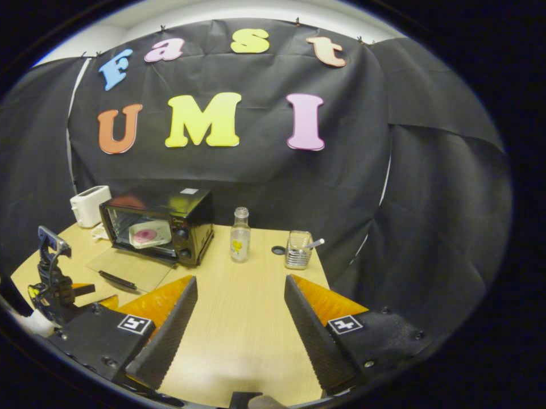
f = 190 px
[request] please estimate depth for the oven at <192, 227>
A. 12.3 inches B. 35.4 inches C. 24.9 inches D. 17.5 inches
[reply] D
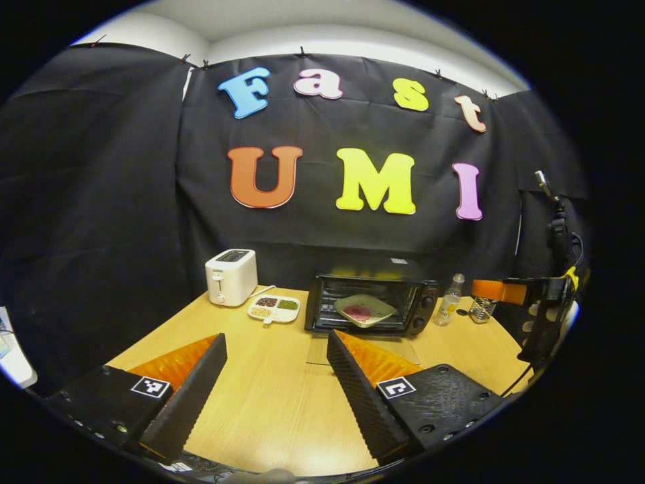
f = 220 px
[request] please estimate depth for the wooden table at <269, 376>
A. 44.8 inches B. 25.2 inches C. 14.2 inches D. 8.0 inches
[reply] C
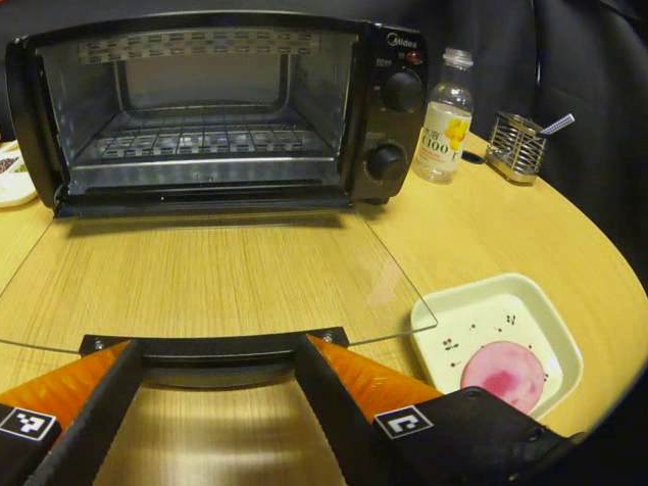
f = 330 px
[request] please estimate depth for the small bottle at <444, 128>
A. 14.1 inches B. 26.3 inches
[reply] A
